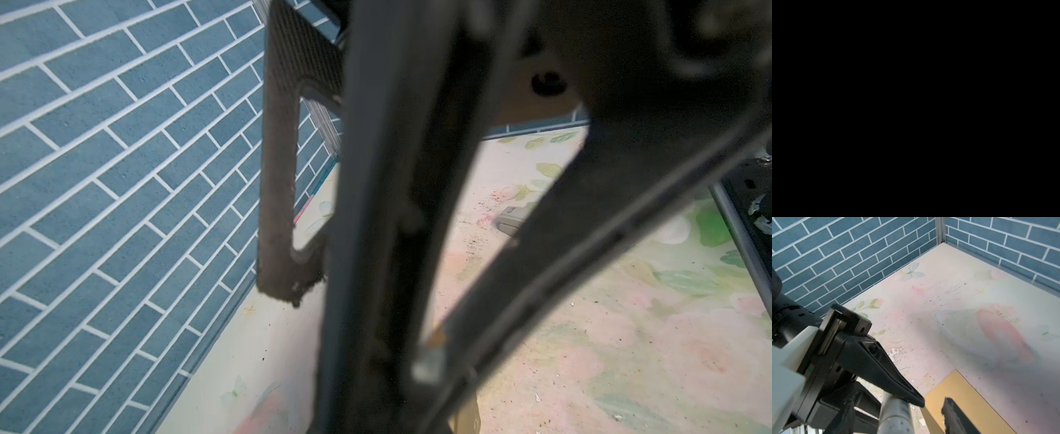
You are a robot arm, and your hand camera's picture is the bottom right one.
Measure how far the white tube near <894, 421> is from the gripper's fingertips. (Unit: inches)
approx. 0.3 inches
